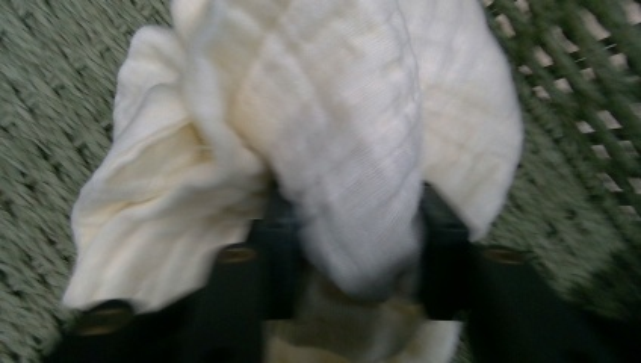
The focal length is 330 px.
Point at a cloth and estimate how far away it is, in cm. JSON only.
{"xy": [340, 97], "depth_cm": 8.0}
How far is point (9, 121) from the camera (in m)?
0.12
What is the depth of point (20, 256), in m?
0.12
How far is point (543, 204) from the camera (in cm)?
12.1
